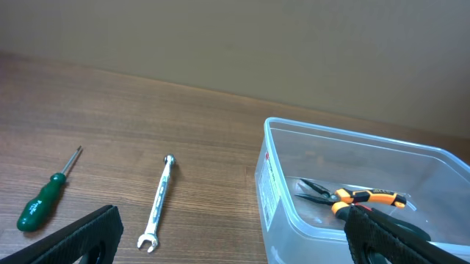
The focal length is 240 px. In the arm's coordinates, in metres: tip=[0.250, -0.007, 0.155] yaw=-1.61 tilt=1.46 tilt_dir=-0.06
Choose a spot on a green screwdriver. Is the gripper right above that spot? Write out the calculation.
Green screwdriver: at (37, 211)
Spot straight below the gripper: below the image
Offset right in the image: about -0.169 m
Offset up in the image: about 0.094 m
Image right, in the arm's axes = (cos(yaw), sin(yaw)) = (cos(-1.61), sin(-1.61)) = (-0.039, -0.999)
Image up, in the arm's axes = (-sin(yaw), cos(yaw)) = (0.999, -0.039)
Move = offset right * image right + offset up * image up = -0.169 * (-0.039, -0.999) + 0.094 * (0.999, -0.039) = (0.100, 0.165) m
Target = tip + move = (0.250, -0.007) + (0.100, 0.165) = (0.350, 0.158) m
Length of the move = sqrt(0.100^2 + 0.165^2) = 0.193 m
Lined up (within 0.02 m)? 0.193 >= 0.02, so no
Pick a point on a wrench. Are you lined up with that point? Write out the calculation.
Wrench: at (149, 237)
Spot straight below the gripper: below the image
Offset right in the image: about -0.054 m
Offset up in the image: about 0.087 m
Image right, in the arm's axes = (cos(yaw), sin(yaw)) = (cos(-1.61), sin(-1.61)) = (-0.039, -0.999)
Image up, in the arm's axes = (-sin(yaw), cos(yaw)) = (0.999, -0.039)
Move = offset right * image right + offset up * image up = -0.054 * (-0.039, -0.999) + 0.087 * (0.999, -0.039) = (0.089, 0.051) m
Target = tip + move = (0.250, -0.007) + (0.089, 0.051) = (0.339, 0.044) m
Length of the move = sqrt(0.089^2 + 0.051^2) = 0.103 m
Lined up (within 0.02 m)? 0.103 >= 0.02, so no
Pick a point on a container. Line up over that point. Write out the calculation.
Container: at (355, 160)
Spot straight below the gripper: below the image
Offset right in the image: about 0.220 m
Offset up in the image: about 0.232 m
Image right, in the arm's axes = (cos(yaw), sin(yaw)) = (cos(-1.61), sin(-1.61)) = (-0.039, -0.999)
Image up, in the arm's axes = (-sin(yaw), cos(yaw)) = (0.999, -0.039)
Move = offset right * image right + offset up * image up = 0.220 * (-0.039, -0.999) + 0.232 * (0.999, -0.039) = (0.223, -0.229) m
Target = tip + move = (0.250, -0.007) + (0.223, -0.229) = (0.473, -0.236) m
Length of the move = sqrt(0.223^2 + (-0.229)^2) = 0.320 m
Lined up to begin with (within 0.02 m)? 0.320 >= 0.02, so no
